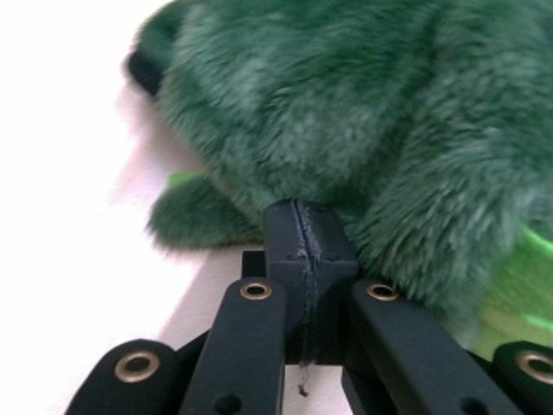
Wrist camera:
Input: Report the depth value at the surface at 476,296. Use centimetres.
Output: 7.1 cm.
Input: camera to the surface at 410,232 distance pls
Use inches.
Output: Somewhere near 2.8 in.
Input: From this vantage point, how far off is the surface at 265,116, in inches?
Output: Somewhere near 4.1 in.
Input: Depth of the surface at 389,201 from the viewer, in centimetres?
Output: 7.7 cm or so.
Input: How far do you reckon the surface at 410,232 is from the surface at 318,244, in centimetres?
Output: Approximately 2.0 cm.
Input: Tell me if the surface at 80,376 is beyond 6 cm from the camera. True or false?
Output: True.
